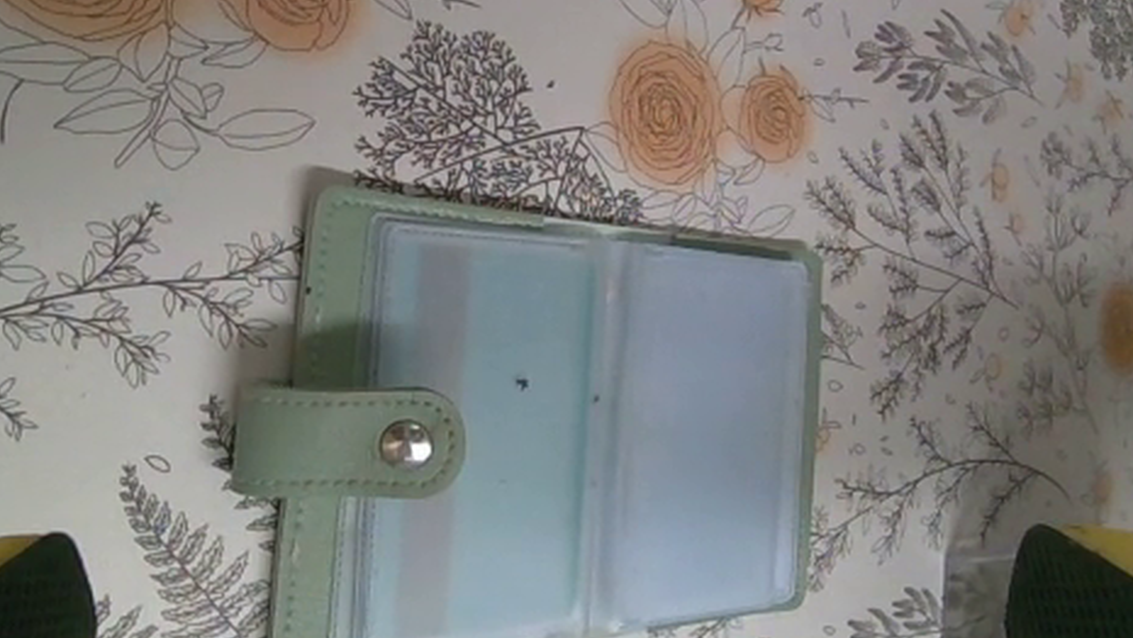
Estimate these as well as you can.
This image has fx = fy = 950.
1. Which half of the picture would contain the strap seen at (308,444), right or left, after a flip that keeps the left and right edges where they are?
Left
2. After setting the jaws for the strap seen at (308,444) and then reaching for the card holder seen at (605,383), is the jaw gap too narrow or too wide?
Too narrow
